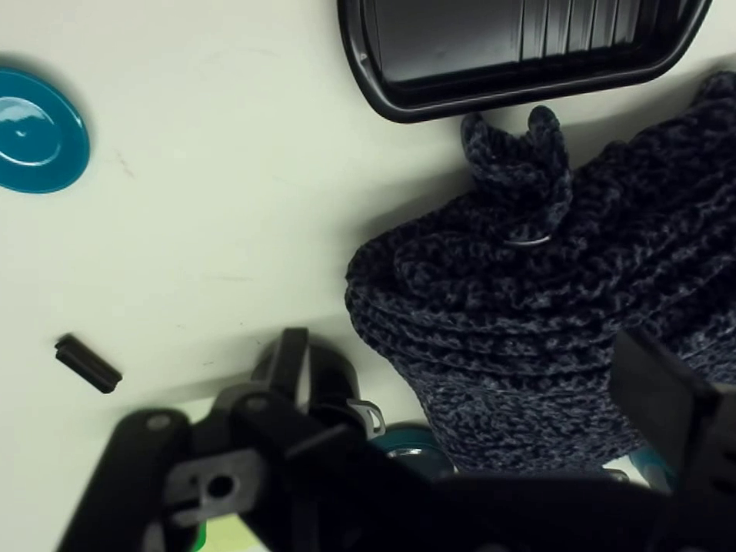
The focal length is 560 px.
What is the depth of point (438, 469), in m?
0.645
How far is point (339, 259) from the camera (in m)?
0.516
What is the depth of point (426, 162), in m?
0.468
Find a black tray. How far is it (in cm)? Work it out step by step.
Location: (444, 42)
Endpoints: (348, 60), (677, 60)
Size in pixels = 677 - 348 = 329 px
Actual size ≈ 23.9 cm
Depth = focal length * actual size / size in pixels = 560 * 23.9 / 329 = 40.7 cm
